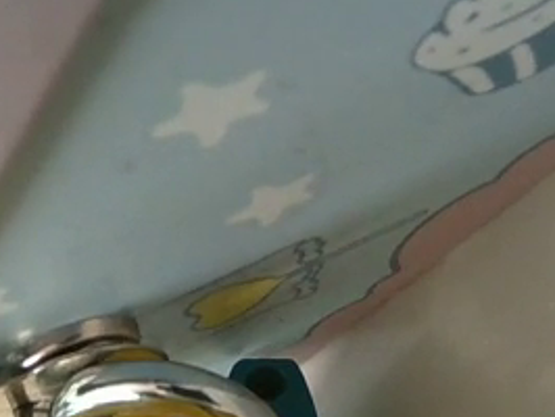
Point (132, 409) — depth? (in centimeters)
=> 7.2 centimeters.
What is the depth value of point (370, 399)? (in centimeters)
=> 10.4 centimeters.
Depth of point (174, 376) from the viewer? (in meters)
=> 0.073 meters.
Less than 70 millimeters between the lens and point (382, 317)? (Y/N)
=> N.
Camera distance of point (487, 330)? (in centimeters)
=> 9.1 centimeters.
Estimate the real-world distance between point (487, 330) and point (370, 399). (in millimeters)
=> 20 millimeters.
